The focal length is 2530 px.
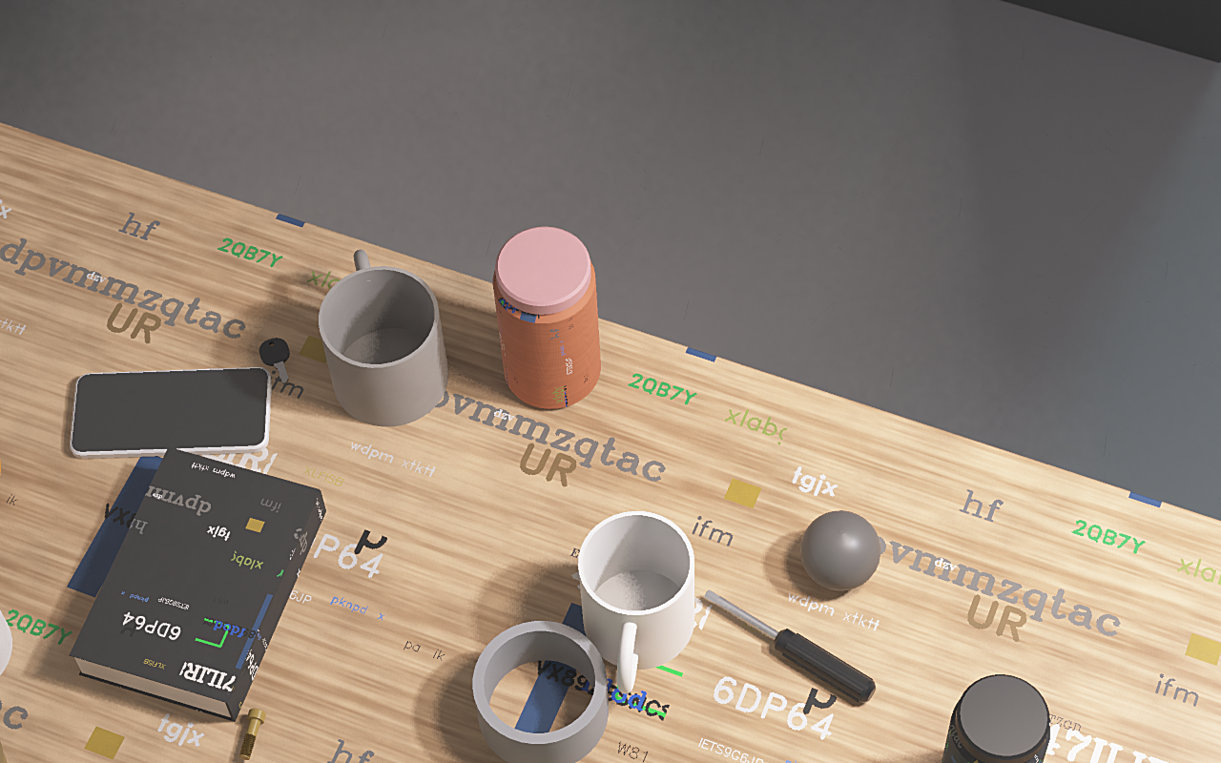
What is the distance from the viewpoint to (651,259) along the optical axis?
292.1cm

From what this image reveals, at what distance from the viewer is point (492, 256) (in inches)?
115.36

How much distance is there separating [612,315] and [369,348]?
3.243ft

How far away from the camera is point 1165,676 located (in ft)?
5.78

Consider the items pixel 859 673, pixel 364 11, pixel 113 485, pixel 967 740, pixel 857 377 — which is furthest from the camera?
pixel 364 11

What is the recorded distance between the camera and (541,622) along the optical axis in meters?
1.74

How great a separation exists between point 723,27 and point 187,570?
1.49 meters

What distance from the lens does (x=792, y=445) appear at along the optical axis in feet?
6.12

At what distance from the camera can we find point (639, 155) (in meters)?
3.00

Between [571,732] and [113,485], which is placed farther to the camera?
[113,485]

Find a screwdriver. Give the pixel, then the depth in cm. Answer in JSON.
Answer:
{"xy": [807, 654], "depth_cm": 175.8}

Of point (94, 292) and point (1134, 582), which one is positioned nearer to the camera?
point (1134, 582)

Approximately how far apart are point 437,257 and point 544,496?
1.12 m

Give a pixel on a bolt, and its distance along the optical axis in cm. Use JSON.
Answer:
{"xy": [252, 732], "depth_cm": 174.9}

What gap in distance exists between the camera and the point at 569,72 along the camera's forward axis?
306.4 centimetres

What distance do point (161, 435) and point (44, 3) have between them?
4.650 feet

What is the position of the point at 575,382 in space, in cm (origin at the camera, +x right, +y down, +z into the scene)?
(-2.6, 0.1, 185.8)

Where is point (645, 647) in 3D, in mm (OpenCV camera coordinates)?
(24, 183, 1744)

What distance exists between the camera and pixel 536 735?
1700 millimetres
